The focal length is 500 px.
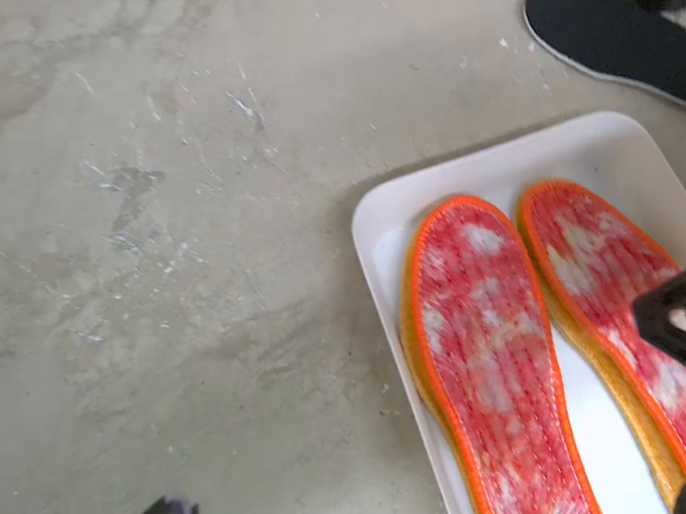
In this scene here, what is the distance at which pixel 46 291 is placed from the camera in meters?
0.323

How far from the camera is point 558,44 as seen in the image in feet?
1.147

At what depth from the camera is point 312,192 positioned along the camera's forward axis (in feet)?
1.078

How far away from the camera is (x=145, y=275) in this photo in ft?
1.048

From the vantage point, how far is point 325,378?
0.283 metres

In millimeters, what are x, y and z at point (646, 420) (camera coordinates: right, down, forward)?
(157, 80, 239)

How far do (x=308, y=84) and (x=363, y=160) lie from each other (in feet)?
0.236

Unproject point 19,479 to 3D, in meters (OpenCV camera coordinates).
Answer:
(-0.152, 0.100, 0.285)

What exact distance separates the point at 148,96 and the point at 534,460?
1.067ft

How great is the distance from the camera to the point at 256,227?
0.323 m

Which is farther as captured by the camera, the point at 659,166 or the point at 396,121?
the point at 396,121

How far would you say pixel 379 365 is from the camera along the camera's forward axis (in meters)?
0.281

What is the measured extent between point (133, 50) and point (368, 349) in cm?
26.6

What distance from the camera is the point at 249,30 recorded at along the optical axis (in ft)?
1.272

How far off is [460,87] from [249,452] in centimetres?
25.6

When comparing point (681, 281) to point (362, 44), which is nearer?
point (681, 281)

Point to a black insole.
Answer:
(677, 66)

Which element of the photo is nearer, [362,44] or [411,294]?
[411,294]
